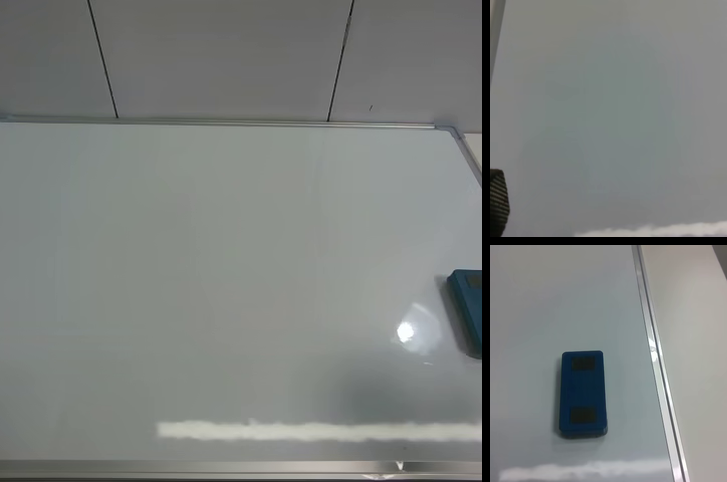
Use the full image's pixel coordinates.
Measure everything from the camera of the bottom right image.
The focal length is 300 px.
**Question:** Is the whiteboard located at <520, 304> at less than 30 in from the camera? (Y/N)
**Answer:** Y

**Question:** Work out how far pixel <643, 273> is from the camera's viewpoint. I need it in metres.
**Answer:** The camera is 0.525 m from pixel <643, 273>.

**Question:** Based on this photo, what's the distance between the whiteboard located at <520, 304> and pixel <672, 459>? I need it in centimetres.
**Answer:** Best guess: 31.7 cm.

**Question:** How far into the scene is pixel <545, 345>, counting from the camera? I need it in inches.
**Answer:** Estimated at 16.9 in.

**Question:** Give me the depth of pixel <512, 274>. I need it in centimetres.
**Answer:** Around 50.0 cm.

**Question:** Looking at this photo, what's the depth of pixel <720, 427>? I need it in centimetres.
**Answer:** I'd say 37.4 cm.

